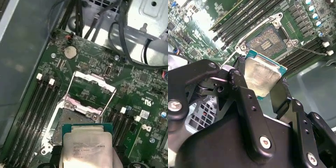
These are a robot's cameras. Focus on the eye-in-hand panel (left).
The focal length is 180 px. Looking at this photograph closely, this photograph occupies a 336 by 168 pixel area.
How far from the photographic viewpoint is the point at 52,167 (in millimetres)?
107

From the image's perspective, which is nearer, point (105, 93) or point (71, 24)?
point (105, 93)

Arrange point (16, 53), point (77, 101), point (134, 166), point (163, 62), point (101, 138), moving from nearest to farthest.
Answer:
1. point (134, 166)
2. point (101, 138)
3. point (16, 53)
4. point (77, 101)
5. point (163, 62)

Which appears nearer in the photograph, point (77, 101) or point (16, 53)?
point (16, 53)

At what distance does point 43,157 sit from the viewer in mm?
277

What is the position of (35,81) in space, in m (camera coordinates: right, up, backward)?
(-0.078, 0.004, -0.283)

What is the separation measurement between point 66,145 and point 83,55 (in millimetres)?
165

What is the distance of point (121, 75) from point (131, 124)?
0.077 metres

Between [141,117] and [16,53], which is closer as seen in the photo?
[16,53]

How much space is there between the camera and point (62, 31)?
289mm

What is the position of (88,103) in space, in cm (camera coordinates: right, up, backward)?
(0.7, -3.0, -28.3)

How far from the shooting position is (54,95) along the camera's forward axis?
0.278 metres

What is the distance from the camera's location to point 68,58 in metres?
0.286

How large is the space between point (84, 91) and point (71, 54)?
62mm

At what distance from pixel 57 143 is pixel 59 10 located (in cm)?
21.0

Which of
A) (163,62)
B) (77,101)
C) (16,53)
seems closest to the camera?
(16,53)

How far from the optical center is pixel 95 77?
0.934 ft

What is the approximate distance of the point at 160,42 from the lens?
0.998 feet

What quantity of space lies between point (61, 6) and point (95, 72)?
0.119 m

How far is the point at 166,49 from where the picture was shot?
30.4 cm

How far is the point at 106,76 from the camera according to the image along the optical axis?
11.24 inches

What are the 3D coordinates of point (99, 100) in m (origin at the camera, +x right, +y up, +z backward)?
(0.024, -0.026, -0.283)

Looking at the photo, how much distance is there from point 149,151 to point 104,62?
157mm
